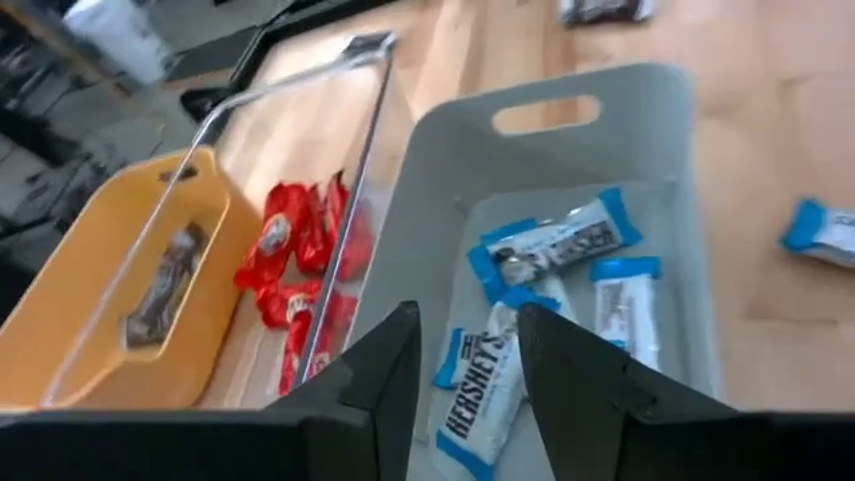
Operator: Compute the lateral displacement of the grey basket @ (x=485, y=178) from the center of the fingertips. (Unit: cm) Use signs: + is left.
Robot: -2.5
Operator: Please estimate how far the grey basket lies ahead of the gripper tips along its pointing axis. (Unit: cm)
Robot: 18.5
